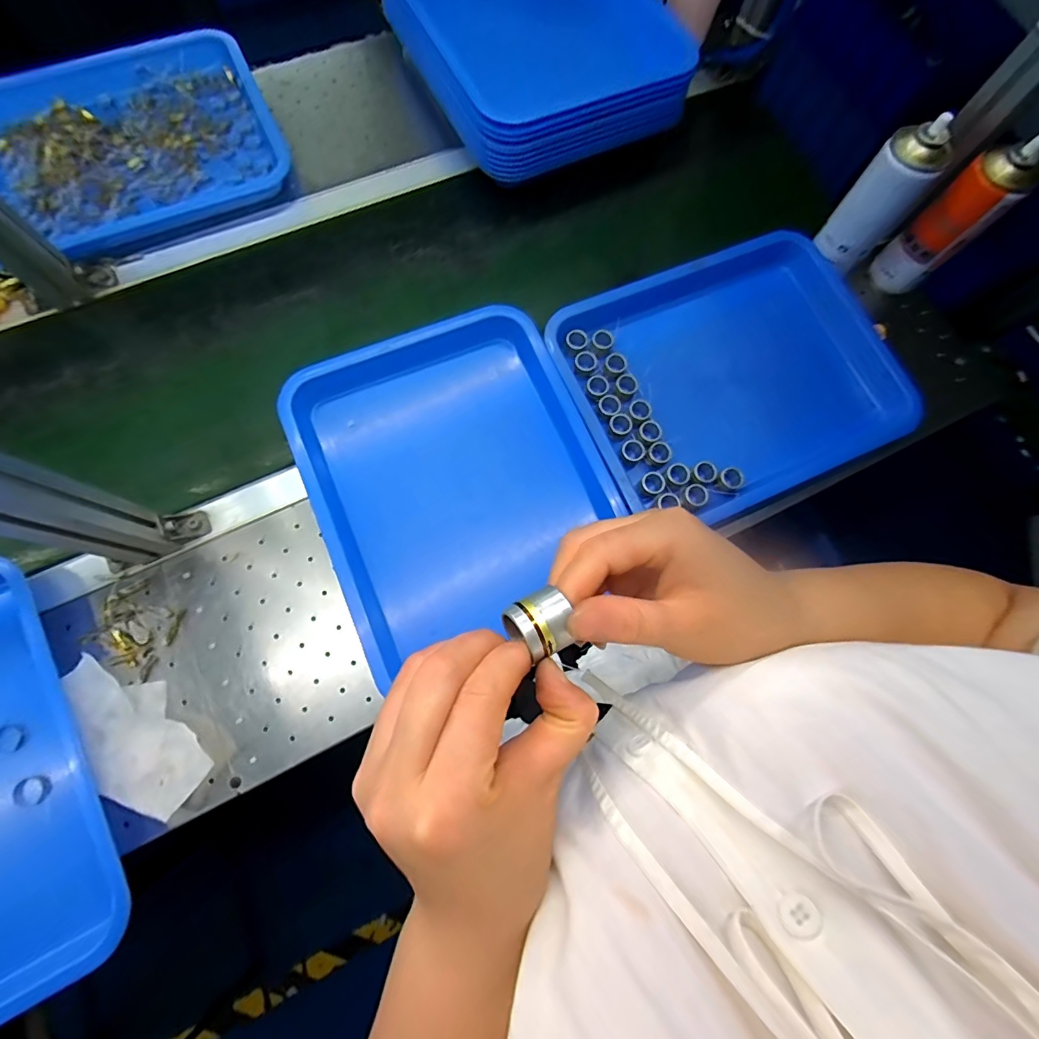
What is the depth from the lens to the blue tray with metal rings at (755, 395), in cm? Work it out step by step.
Opposite edges: (593, 438), (863, 307)
Real span parallel to the image plane ≈ 37.0 cm
Span in pixels = √((863 - 593)² + (438 - 307)²) = 300 px
Focal length ≈ 480 px
Distance from the camera = focal length · real span / span in pixels = 480 · 37.0 / 300 = 59.2 cm
